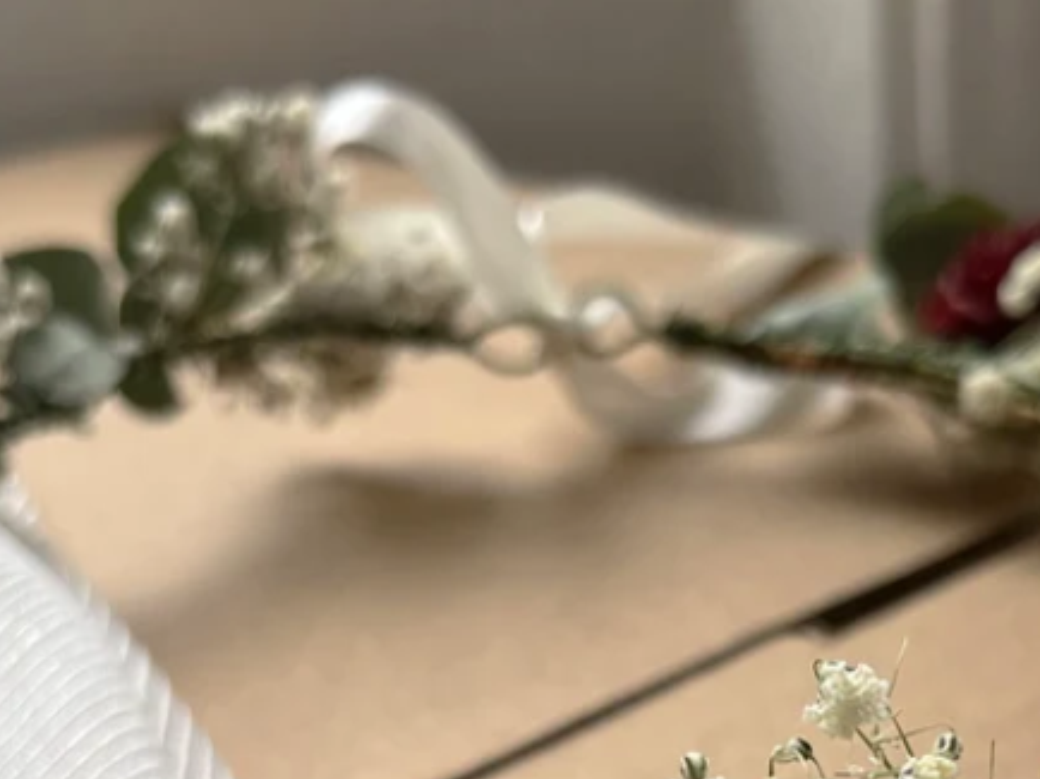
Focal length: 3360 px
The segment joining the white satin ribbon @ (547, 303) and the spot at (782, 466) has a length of 35 mm.
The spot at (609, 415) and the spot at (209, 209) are 54 mm apart.
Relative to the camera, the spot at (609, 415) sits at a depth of 406 mm.
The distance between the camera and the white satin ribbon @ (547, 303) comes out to 406 mm.
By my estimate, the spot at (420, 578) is 378 mm from the camera.
